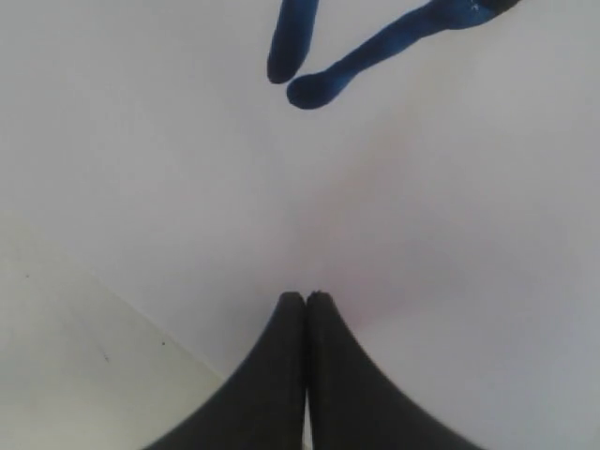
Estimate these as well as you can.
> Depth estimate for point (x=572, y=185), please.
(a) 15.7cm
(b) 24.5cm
a
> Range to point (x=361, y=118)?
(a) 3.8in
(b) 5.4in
b
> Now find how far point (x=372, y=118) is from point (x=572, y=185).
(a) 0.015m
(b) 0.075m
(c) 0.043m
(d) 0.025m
b
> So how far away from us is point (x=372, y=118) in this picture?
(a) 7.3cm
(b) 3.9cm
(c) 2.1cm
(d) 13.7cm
d
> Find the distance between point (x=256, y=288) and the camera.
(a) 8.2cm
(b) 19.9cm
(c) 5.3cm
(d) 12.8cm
d
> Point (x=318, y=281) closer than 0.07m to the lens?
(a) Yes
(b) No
b
